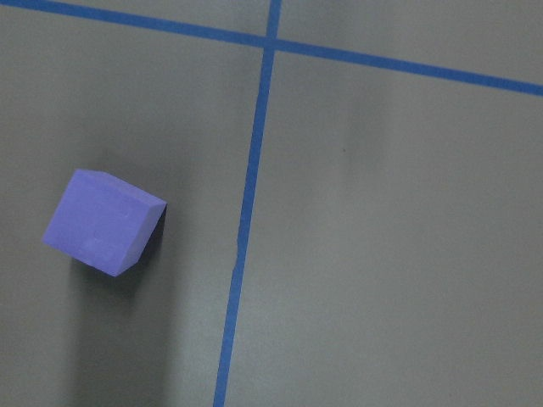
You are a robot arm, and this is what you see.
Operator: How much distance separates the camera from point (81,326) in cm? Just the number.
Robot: 35.0
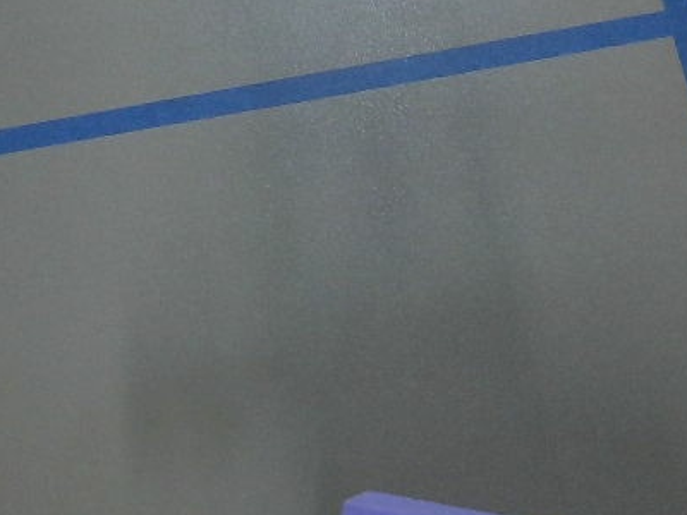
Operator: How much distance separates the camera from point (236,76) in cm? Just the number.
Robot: 27.9
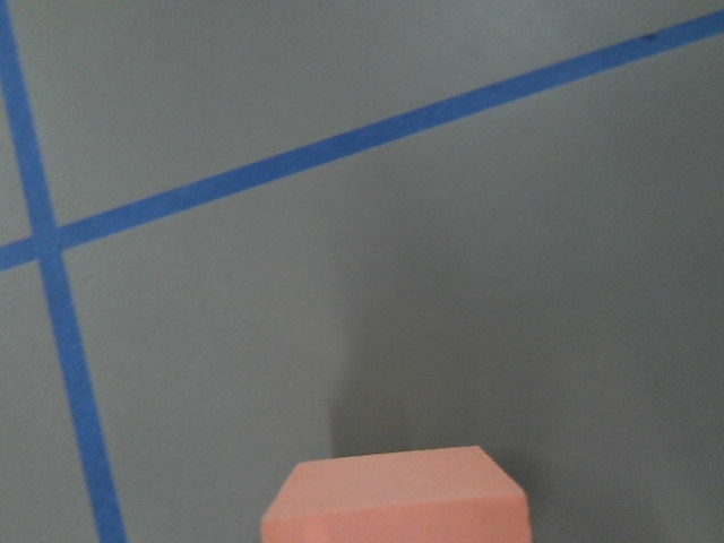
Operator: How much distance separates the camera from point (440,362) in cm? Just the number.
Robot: 20.8
